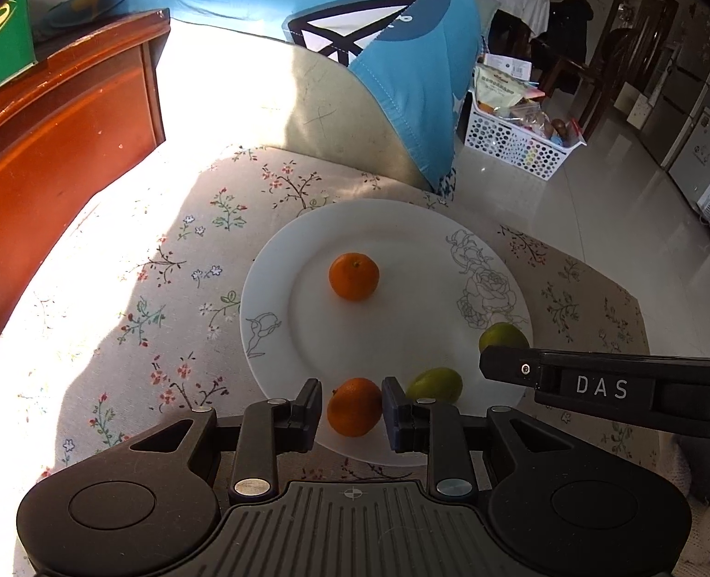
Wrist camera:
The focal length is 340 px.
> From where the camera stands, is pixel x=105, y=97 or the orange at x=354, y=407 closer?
It's the orange at x=354, y=407.
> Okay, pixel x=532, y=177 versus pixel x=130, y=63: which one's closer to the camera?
pixel x=130, y=63
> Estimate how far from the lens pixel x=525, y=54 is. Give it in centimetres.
That's 171.2 centimeters.
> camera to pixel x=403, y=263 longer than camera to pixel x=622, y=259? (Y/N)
N
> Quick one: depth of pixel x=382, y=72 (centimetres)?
I'd estimate 23.8 centimeters.
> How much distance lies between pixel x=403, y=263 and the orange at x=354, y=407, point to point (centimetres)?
Looks like 14.4 centimeters.
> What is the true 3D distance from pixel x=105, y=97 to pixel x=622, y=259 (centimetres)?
Estimated: 134.4 centimeters.
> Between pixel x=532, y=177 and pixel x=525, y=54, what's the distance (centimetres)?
Approximately 144.1 centimeters.
